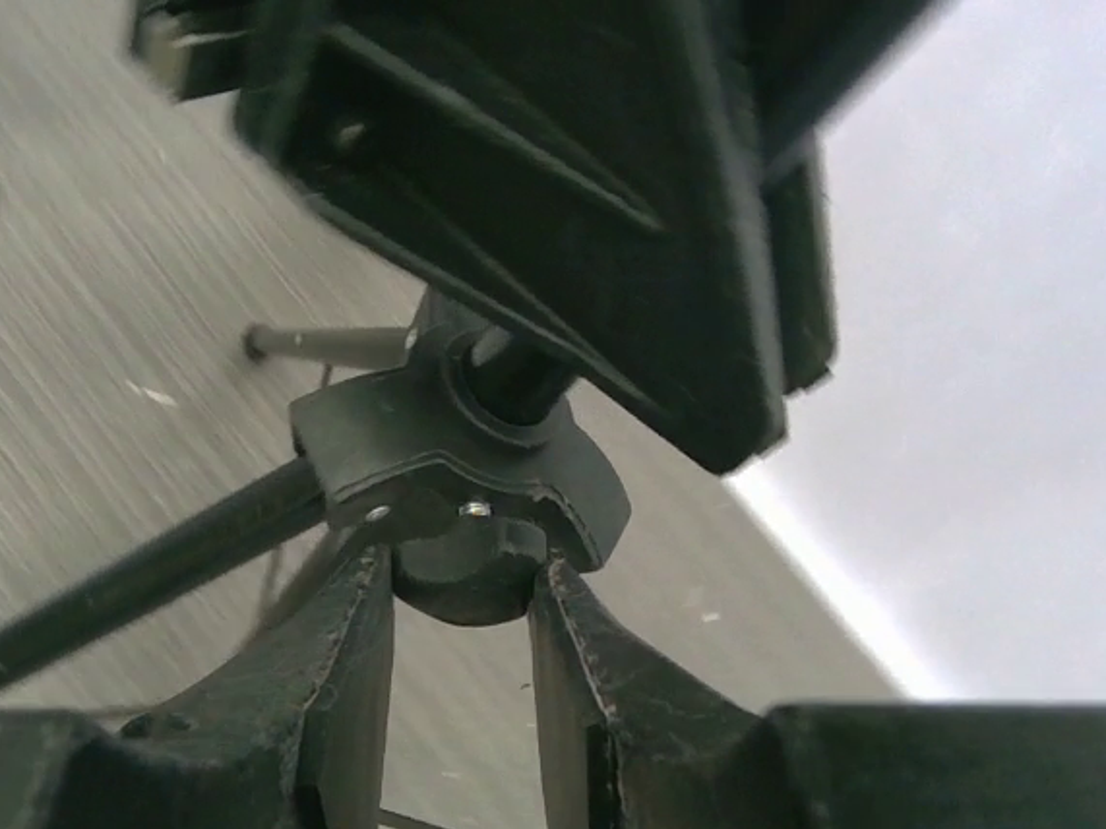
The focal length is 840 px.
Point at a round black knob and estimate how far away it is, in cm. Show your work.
Location: (471, 572)
Endpoints: (465, 626), (472, 516)
Apparent size = √((472 - 465)² + (626 - 516)²) = 110 px
Physical size ≈ 1.9 cm
Depth = focal length · physical size / apparent size = 840 · 1.9 / 110 = 14.5 cm
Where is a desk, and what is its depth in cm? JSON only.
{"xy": [539, 175], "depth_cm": 10.9}
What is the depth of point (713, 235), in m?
0.104
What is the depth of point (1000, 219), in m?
0.466
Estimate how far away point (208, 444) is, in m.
0.416
